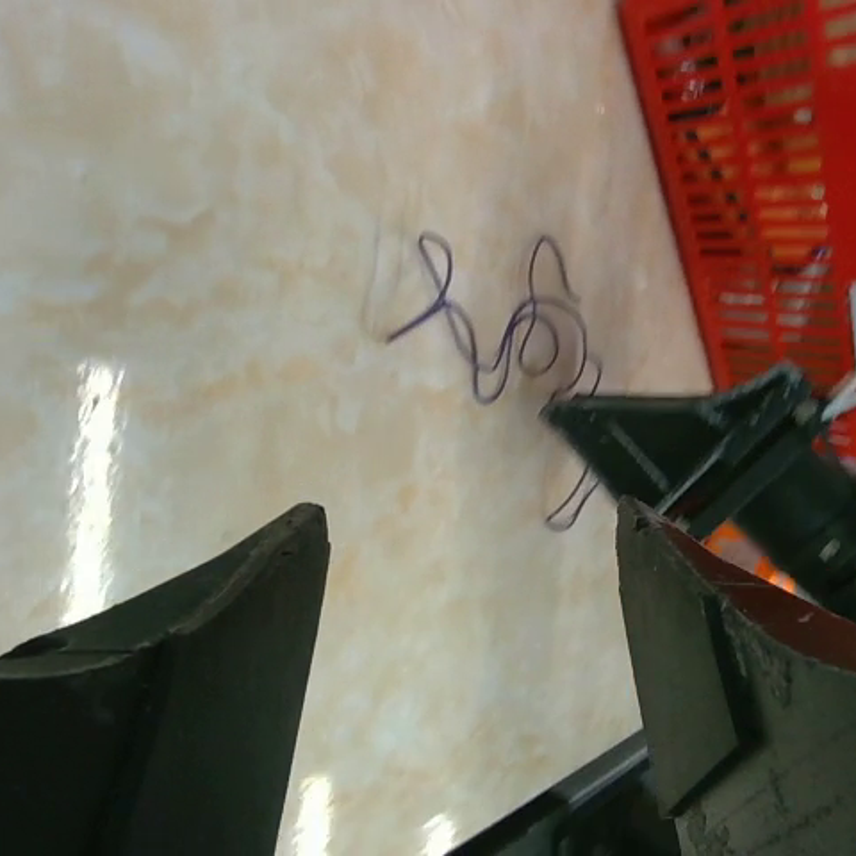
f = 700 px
Can you tell me the distance from the gripper's fingers to the red basket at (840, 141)? A rough figure will do.
=> About 15 inches.
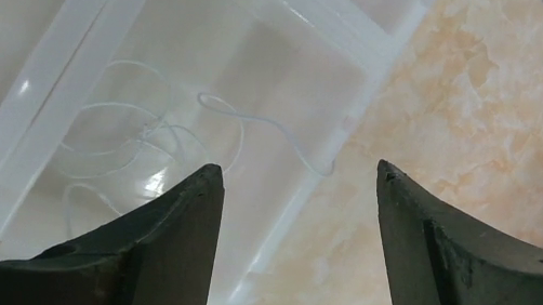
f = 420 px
Can you tell me the distance from the gripper's fingers to the white divided tray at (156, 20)? A rough figure will do.
=> About 5 inches.
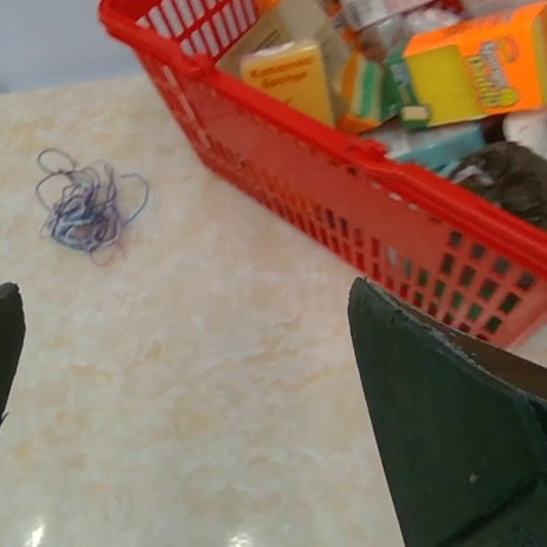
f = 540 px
Can you tell me the distance from the gripper's fingers to the red basket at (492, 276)? A rough figure will do.
=> About 11 inches.
